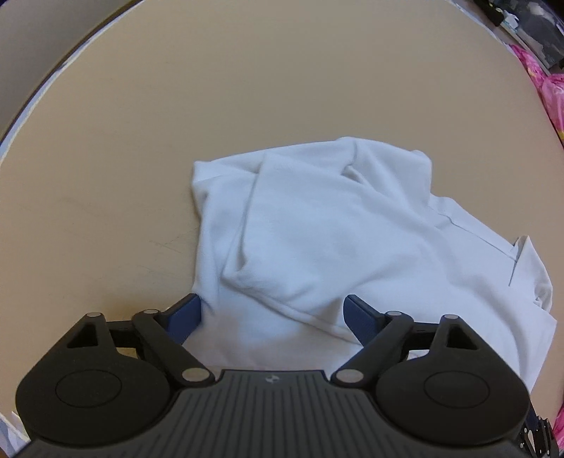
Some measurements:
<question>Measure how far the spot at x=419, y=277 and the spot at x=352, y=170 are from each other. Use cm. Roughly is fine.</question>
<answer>9</answer>
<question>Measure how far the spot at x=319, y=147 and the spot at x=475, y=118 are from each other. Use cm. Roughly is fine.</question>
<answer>32</answer>
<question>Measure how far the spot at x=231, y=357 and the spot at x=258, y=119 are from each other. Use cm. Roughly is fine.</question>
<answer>19</answer>
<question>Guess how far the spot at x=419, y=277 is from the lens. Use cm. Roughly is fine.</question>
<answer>17</answer>
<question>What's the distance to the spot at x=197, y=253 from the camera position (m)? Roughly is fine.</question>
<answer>0.16</answer>
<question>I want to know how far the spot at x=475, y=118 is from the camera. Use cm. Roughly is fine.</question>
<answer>28</answer>
